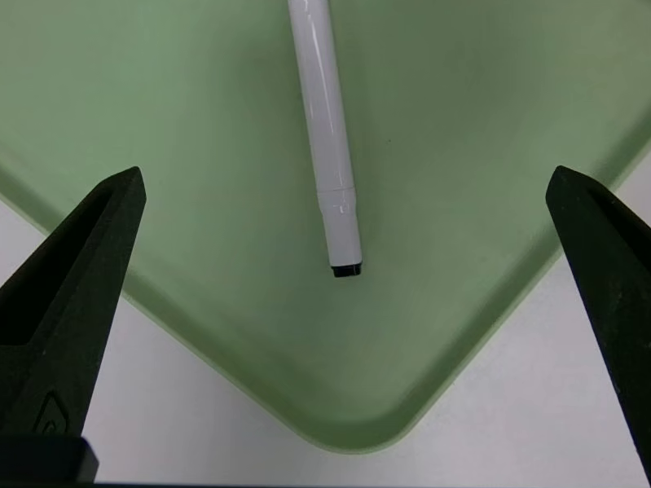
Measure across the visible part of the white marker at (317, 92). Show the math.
Real size ~ 1.6 cm
Edge pixels: (301, 95), (340, 90)
Size in pixels = sqrt((340 - 301)**2 + (95 - 90)**2) = 39 px
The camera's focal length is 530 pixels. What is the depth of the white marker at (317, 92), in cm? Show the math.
Depth = focal length * real size / size in pixels = 530 * 1.6 / 39 = 21.7 cm
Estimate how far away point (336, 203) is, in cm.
22.3
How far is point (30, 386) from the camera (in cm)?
6.7
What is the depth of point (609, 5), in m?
0.207
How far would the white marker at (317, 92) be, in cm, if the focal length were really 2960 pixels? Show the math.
Depth = focal length * real size / size in pixels = 2960 * 1.6 / 39 = 121.4 cm
